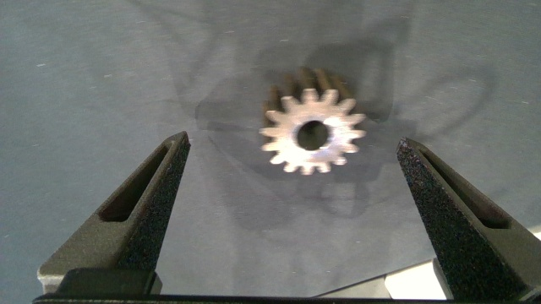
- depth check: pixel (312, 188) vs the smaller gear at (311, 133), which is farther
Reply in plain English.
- It's pixel (312, 188).
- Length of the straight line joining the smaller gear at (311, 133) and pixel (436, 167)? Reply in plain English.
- I get 0.050 metres.
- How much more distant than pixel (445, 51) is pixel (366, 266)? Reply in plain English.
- Just about 0.097 metres.
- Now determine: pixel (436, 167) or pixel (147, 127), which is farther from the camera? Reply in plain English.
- Pixel (147, 127) sits farther back.
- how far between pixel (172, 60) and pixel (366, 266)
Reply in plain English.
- Estimated: 0.203 metres.
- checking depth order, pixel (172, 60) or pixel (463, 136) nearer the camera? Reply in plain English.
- Pixel (172, 60) is the nearer one.
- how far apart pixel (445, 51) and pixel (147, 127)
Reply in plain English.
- It comes to 0.144 metres.
